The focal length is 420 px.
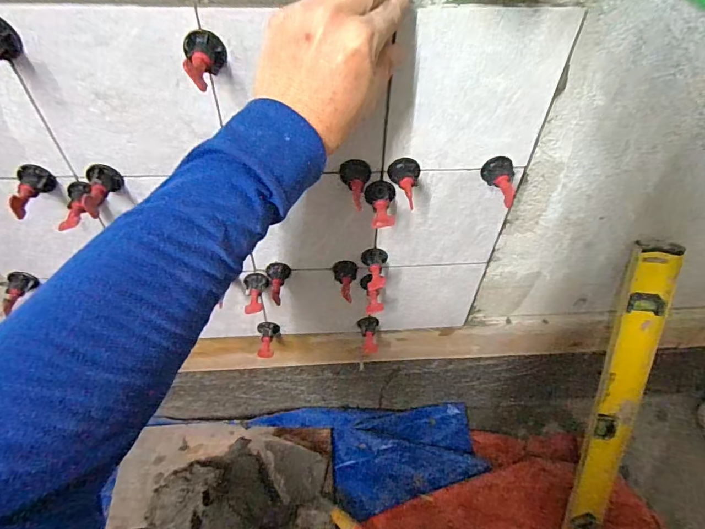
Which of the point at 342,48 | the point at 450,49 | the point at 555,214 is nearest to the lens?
the point at 342,48

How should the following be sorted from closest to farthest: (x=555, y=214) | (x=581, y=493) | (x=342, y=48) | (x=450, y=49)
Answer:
(x=342, y=48)
(x=450, y=49)
(x=555, y=214)
(x=581, y=493)

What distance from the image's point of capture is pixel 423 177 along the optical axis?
17.32 inches

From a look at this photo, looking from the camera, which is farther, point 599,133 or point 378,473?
point 378,473

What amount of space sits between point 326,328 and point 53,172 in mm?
381

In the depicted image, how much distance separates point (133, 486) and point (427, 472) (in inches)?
23.08

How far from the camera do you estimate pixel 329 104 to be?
0.898 feet

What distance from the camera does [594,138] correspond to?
17.54 inches

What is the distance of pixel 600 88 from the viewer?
0.40 metres

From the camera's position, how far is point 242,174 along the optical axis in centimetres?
25.5

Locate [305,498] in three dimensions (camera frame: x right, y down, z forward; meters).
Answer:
(-0.089, 0.449, 0.813)

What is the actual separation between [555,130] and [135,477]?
36.74 inches

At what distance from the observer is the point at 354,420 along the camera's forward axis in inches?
35.61

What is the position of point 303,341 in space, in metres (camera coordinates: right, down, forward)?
(-0.077, 0.121, 0.667)

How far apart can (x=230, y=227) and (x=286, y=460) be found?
719 millimetres

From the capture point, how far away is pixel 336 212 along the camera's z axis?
0.48 metres

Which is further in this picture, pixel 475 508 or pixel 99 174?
pixel 475 508

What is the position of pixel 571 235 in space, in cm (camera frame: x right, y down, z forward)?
(28.8, -3.9, 55.5)

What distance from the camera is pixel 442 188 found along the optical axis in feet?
1.48

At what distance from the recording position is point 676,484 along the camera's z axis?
2.965 ft

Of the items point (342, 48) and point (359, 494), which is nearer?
point (342, 48)

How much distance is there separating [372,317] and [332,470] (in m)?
0.42

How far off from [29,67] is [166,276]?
0.25 m
